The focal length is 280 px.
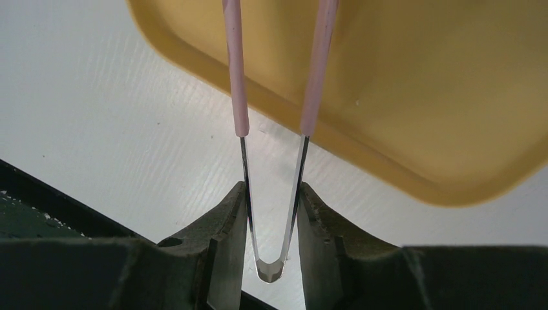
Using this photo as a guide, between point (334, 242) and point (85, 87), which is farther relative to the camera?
point (85, 87)

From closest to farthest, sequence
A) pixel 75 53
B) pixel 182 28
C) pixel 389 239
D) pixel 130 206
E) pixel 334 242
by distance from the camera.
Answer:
pixel 334 242
pixel 182 28
pixel 75 53
pixel 389 239
pixel 130 206

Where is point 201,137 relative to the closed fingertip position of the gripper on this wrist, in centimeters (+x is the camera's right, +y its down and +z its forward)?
(-4.8, -2.8, 3.3)

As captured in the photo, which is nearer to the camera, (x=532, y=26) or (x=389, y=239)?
(x=532, y=26)

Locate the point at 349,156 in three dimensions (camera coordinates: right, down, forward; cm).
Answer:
(4.1, 0.1, 15.8)

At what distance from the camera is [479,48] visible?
0.125 m

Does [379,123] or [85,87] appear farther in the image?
[85,87]

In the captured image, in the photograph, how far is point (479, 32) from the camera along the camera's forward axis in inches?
4.79

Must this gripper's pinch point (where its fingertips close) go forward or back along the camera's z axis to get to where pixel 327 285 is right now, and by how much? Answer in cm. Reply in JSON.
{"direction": "back", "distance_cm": 8.6}

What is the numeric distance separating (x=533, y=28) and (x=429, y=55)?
40mm

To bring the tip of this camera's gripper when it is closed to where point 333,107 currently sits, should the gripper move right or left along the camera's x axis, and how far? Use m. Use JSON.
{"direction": "right", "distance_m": 0.033}

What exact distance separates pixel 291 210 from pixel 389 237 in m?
0.072

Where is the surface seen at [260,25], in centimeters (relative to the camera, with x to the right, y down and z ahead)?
(-0.8, -6.5, 13.8)

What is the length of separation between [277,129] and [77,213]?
0.217 meters

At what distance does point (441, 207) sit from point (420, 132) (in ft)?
0.188

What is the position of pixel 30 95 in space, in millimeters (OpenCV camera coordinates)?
(-172, -42, 193)

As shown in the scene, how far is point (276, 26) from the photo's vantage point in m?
0.137

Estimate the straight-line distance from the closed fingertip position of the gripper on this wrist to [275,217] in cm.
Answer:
6.5

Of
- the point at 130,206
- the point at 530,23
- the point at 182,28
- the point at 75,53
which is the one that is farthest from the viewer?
the point at 130,206

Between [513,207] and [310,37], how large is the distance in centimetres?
15.6

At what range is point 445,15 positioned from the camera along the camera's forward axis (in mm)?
121

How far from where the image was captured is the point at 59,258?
32mm

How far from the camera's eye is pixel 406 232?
189 millimetres

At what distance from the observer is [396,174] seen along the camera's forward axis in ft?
0.531

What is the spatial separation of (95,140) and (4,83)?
7.0 cm

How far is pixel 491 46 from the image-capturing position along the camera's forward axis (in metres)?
0.124

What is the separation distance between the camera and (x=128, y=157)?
0.672ft
